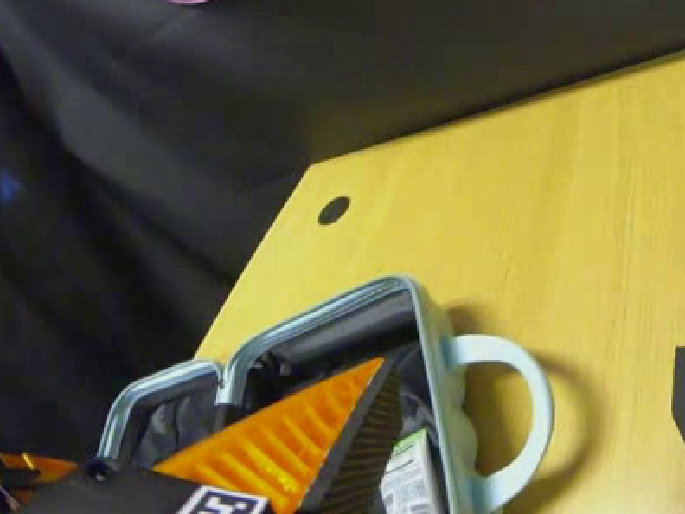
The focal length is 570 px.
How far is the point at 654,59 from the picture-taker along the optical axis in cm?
51.6

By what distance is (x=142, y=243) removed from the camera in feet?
3.25

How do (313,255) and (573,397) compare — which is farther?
(313,255)

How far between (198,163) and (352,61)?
1.278 ft

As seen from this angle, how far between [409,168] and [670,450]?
509mm

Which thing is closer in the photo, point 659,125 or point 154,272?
point 659,125

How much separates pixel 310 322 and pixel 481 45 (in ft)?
1.25

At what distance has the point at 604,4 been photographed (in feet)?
1.51

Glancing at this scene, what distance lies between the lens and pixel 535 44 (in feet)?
1.75

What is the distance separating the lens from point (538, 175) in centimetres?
53.2

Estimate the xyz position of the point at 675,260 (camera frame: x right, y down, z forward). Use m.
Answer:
(0.248, 0.013, 0.366)

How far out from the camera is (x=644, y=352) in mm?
343

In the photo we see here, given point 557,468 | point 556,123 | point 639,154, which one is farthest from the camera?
point 556,123

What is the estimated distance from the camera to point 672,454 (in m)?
0.29

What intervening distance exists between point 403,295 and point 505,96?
0.33m

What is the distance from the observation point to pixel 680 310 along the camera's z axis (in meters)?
0.34

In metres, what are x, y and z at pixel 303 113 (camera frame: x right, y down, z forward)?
(-0.059, -0.217, 0.739)

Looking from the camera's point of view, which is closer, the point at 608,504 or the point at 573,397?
the point at 608,504

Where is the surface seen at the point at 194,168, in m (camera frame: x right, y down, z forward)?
(-0.258, -0.154, 0.918)

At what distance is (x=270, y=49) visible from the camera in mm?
661

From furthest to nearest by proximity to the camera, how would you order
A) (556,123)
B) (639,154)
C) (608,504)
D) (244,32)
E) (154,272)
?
(154,272)
(244,32)
(556,123)
(639,154)
(608,504)

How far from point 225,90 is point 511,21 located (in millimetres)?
418

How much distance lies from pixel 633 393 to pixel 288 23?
0.58 metres
